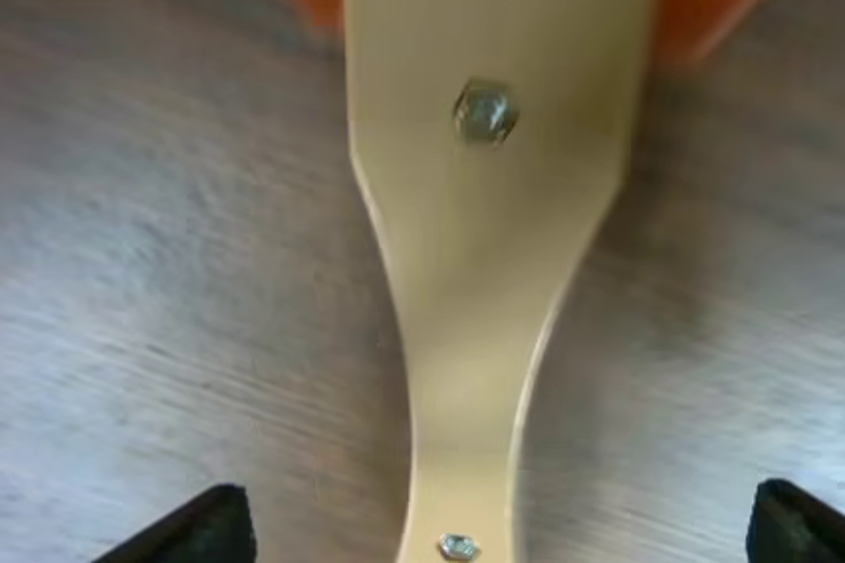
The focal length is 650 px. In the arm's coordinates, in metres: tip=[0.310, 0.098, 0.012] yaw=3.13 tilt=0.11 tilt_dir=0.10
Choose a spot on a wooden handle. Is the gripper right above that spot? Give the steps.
Wooden handle: pixel (506, 16)
Going straight down, the gripper lands at: (506, 474)
Error right in the picture ≈ -0.001 m
Error up in the picture ≈ 0.067 m
Picture right, in the arm's axes = (cos(yaw), sin(yaw)) = (cos(3.13), sin(3.13)) = (-1.000, 0.012)
Picture up, in the arm's axes = (-sin(yaw), cos(yaw)) = (-0.012, -1.000)
Move = error right × picture right + error up × picture up = -0.001 × (-1.000, 0.012) + 0.067 × (-0.012, -1.000) = (0.000, -0.067) m
New position = tip + move = (0.310, 0.098) + (0.000, -0.067) = (0.310, 0.031) m
Distance to move = √(0.000² + (-0.067)²) = 0.067 m
Lined up (within 0.02 m)? 0.067 ≥ 0.02, so no
